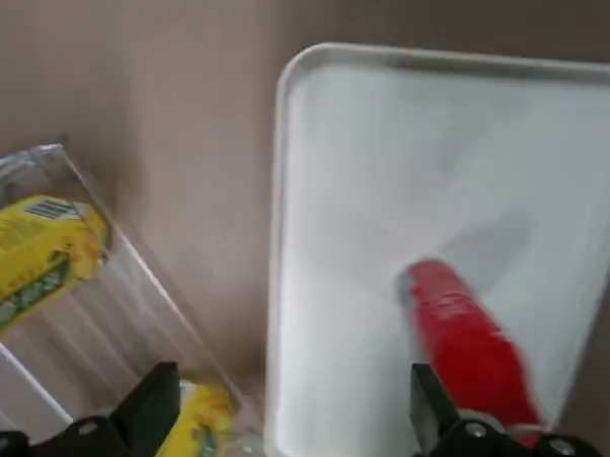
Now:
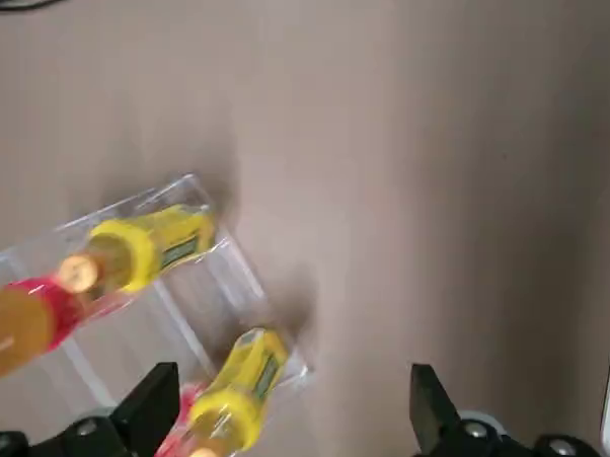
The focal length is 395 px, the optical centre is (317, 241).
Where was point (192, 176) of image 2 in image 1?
[56, 148]
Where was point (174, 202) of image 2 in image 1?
[32, 190]
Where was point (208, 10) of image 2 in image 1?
out of view
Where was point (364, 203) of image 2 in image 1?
[347, 194]
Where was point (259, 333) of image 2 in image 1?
[190, 391]
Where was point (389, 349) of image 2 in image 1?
[378, 398]
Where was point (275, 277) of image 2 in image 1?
[209, 304]
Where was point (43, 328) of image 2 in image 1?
out of view
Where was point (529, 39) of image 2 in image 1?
out of view
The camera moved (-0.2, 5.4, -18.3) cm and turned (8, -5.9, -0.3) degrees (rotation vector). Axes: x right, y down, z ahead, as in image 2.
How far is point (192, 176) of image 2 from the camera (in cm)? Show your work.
Match in image 1: (56, 148)
Lens distortion: small
With the camera's turn undone = (56, 148) rotated by (-8, 5.9, 0.3) degrees = (116, 207)
Disparity in x = 116 − 192 = -76 px
Pixels from centre = 116 − 317 = -201 px
Depth = (focal length × move right − pixels from centre × move ahead) / disparity = (395 × (-0.2) − (-201) × (-18.3)) / (-76) = (-79 − 3678.3) / (-76) = -3757.3 / (-76) = 49.4 cm
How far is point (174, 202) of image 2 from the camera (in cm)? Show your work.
Match in image 1: (32, 190)
Lens distortion: small
With the camera's turn undone = (32, 190) rotated by (-8, 5.9, 0.3) degrees = (92, 246)
Disparity in x = 92 − 174 = -82 px
Pixels from centre = 92 − 317 = -225 px
Depth = (focal length × move right − pixels from centre × move ahead) / disparity = (395 × (-0.2) − (-225) × (-18.3)) / (-82) = (-79 − 4117.5) / (-82) = -4196.5 / (-82) = 51.2 cm
